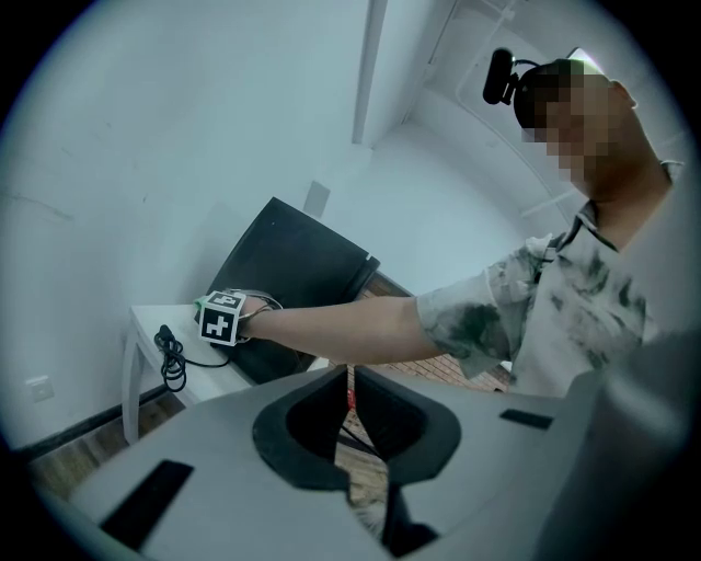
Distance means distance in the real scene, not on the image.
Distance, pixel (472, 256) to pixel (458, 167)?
0.99 meters.

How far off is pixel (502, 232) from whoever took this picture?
1.32 meters.

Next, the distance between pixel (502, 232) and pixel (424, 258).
1.05 meters.

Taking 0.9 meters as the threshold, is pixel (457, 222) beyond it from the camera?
Yes.

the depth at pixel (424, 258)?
1.21 meters.

